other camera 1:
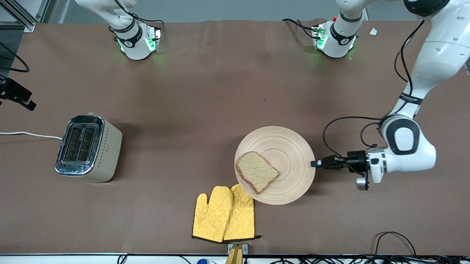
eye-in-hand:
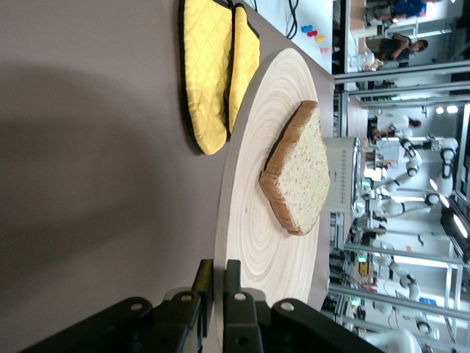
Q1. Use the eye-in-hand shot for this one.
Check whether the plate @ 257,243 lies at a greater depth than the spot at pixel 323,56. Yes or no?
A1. no

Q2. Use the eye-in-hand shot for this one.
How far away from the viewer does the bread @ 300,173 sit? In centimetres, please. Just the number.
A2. 26.4

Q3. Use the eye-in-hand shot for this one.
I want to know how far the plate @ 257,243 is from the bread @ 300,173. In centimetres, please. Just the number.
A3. 8.2

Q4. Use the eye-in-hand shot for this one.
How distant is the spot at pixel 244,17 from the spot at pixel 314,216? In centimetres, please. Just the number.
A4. 36.3

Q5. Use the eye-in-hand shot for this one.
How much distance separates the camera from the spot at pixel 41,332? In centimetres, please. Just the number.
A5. 24.2

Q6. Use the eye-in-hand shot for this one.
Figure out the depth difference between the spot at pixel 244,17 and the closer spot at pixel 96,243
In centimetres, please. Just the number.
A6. 19.0

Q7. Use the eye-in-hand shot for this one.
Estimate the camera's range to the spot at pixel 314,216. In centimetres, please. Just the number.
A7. 31.0

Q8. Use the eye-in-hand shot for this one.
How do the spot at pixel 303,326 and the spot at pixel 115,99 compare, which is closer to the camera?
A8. spot at pixel 303,326

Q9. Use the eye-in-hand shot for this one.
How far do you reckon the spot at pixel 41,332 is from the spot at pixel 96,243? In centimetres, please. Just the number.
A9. 8.4

